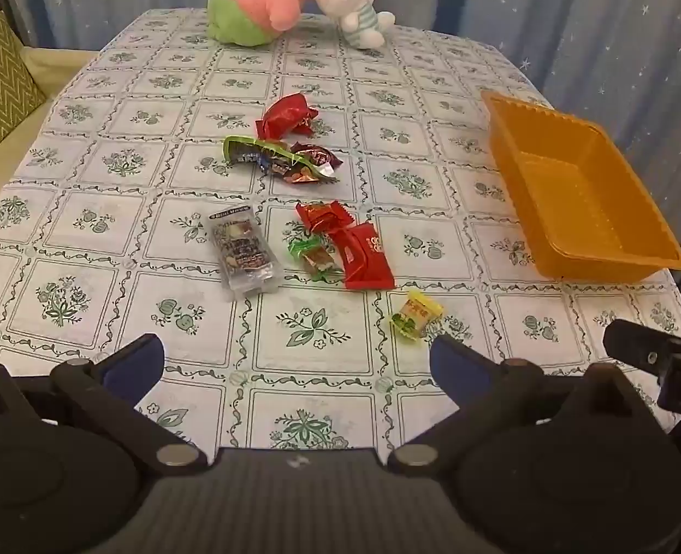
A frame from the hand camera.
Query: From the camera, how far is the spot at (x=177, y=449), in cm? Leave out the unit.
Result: 6.2
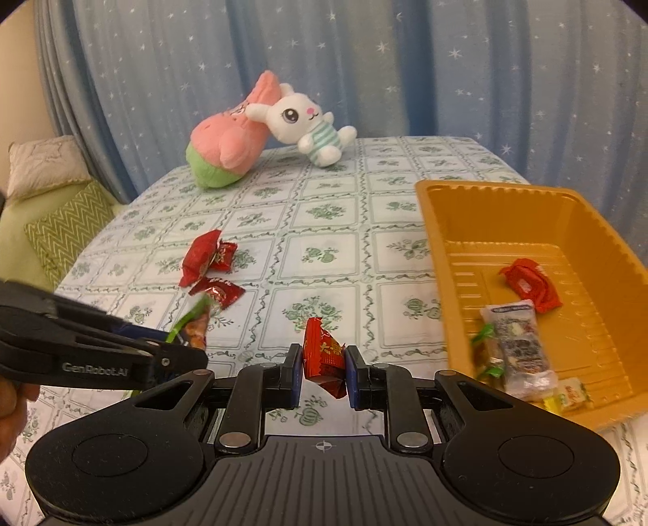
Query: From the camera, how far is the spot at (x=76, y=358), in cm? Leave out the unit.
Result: 8.4
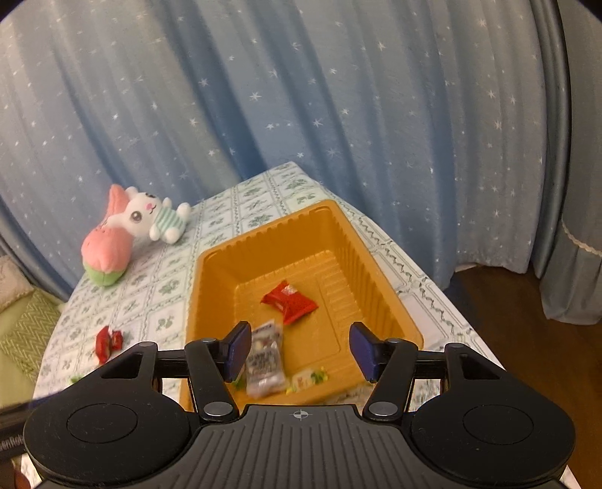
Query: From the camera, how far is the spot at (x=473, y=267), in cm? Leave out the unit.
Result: 118.3
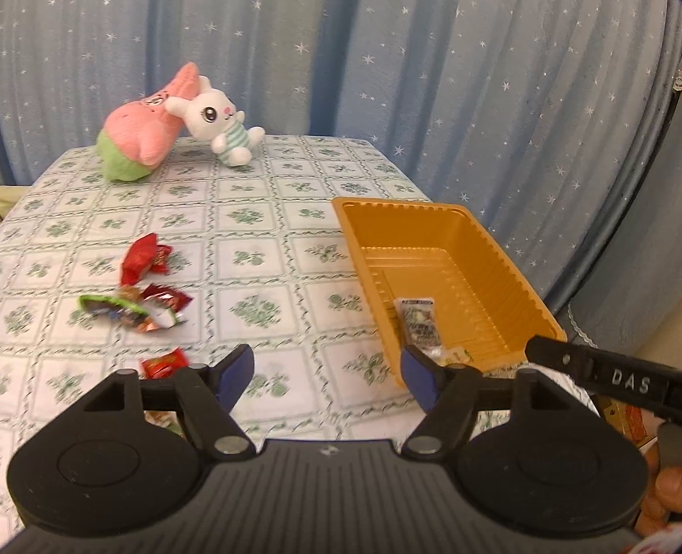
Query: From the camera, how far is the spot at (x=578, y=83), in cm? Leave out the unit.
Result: 72.0
